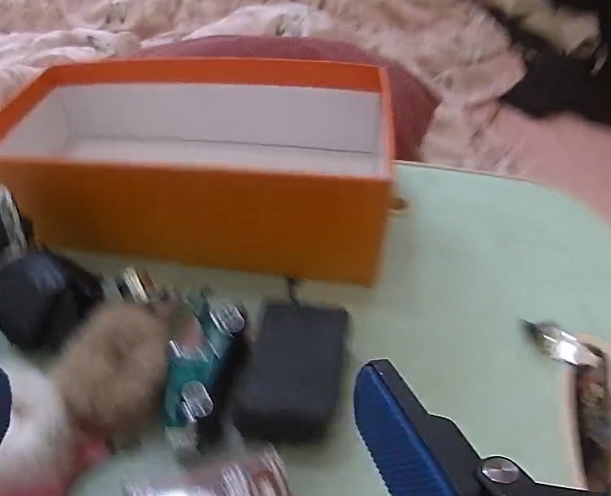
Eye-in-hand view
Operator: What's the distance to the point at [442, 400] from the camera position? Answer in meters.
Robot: 0.212 m
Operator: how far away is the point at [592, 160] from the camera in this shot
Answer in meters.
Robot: 0.703 m
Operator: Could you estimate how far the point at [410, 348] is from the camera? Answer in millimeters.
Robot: 234 mm
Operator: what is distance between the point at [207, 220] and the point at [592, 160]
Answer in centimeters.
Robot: 70.5 cm
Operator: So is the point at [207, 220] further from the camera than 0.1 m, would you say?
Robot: yes
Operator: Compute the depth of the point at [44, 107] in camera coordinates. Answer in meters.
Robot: 0.312 m
